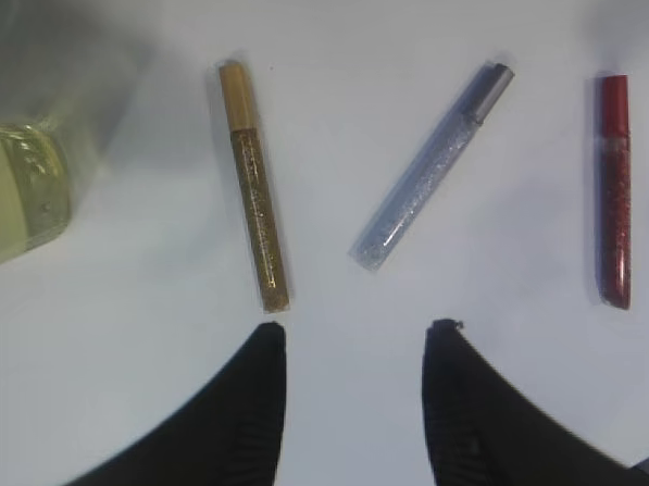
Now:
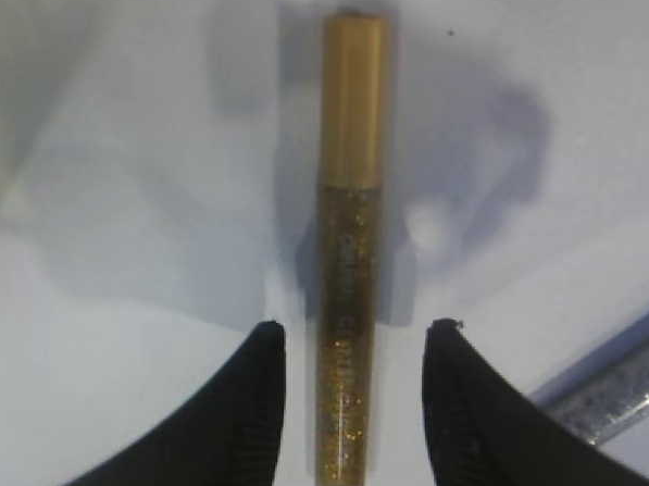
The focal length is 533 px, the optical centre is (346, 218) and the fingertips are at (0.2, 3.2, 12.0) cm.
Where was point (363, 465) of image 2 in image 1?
[283, 279]
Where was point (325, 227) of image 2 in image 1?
[236, 148]
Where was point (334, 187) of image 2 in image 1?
[236, 130]
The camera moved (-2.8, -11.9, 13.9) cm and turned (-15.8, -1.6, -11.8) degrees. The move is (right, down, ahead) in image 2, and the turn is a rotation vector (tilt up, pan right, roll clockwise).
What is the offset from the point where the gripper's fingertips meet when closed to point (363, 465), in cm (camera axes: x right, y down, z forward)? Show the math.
Same point in image 1: (283, 279)
Lens distortion: small
With the camera's turn undone = (283, 279) rotated by (15.8, 1.6, 11.8) degrees = (302, 119)
Parallax in y = 119 - 465 = -346 px
Pixels from centre = 119 - 218 = -99 px
Depth = (focal length × move down - pixels from centre × move ahead) / parallax = (533 × (-11.9) - (-99) × 13.9) / (-346) = (-6342.7 - (-1376.1)) / (-346) = -4966.6 / (-346) = 14.4 cm
Right of the camera = (x - centre x) × depth / focal length = (363 - 346) × 14.4 / 533 = 0.5 cm
Down from the camera = (y - centre y) × depth / focal length = (465 - 218) × 14.4 / 533 = 6.7 cm
From the fingertips = (right, down, depth) - fingertips = (0.5, 6.7, 14.4) - (0.2, 3.2, 12.0) = (0.3, 3.5, 2.4) cm
Would closing now pinch that exact spot? no
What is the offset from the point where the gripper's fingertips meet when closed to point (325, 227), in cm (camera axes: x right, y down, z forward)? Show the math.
Same point in image 1: (236, 148)
Lens distortion: small
With the camera's turn undone = (236, 148) rotated by (15.8, 1.6, 11.8) degrees = (277, -32)
Parallax in y = -32 - 227 = -259 px
Pixels from centre = -32 - 218 = -250 px
Depth = (focal length × move down - pixels from centre × move ahead) / parallax = (533 × (-11.9) - (-250) × 13.9) / (-259) = (-6342.7 - (-3475)) / (-259) = -2867.7 / (-259) = 11.1 cm
Right of the camera = (x - centre x) × depth / focal length = (325 - 346) × 11.1 / 533 = -0.4 cm
Down from the camera = (y - centre y) × depth / focal length = (227 - 218) × 11.1 / 533 = 0.2 cm
From the fingertips = (right, down, depth) - fingertips = (-0.4, 0.2, 11.1) - (0.2, 3.2, 12.0) = (-0.6, -3.0, -0.9) cm
Would closing now pinch that exact spot? no
